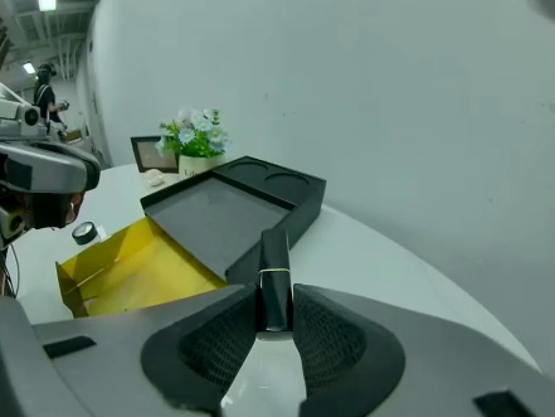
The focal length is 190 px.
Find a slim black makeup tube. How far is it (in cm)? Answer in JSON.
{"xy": [273, 276], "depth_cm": 12.0}
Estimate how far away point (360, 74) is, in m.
0.297
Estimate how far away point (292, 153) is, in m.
0.446
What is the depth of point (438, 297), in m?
0.215
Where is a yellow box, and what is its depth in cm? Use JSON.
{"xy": [132, 258], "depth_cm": 24.6}
